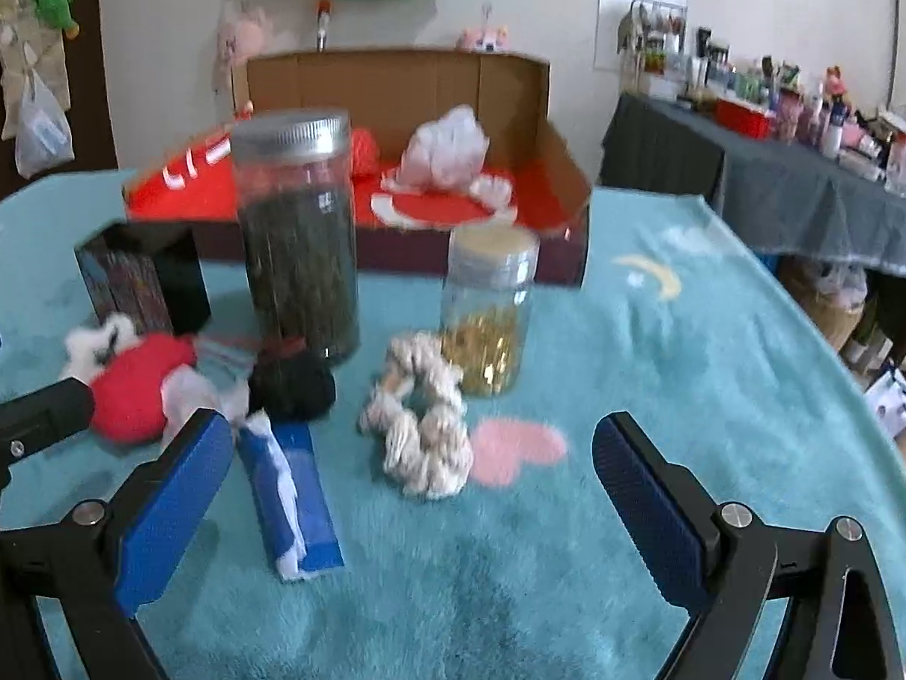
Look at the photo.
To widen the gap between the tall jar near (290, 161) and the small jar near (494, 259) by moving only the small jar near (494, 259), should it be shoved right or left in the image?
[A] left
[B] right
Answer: [B]
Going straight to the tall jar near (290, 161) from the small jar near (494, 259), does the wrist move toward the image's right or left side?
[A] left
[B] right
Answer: [A]
